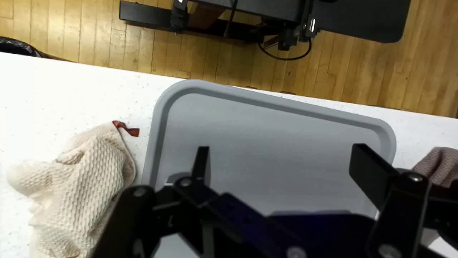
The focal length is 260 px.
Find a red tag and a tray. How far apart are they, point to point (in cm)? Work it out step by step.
Red tag: at (126, 129), depth ≈ 36.1 cm
Tray: at (257, 143), depth ≈ 41.2 cm
Difference in the image plane ≈ 18.8 cm
Depth difference = 41.2 - 36.1 = 5.1 cm
Straight-line distance = √(difference in the image plane² + depth difference²) = √(18.8² + 5.1²) = 19.5 cm
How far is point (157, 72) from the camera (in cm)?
118.8
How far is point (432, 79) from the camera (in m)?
1.522
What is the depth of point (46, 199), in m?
0.349
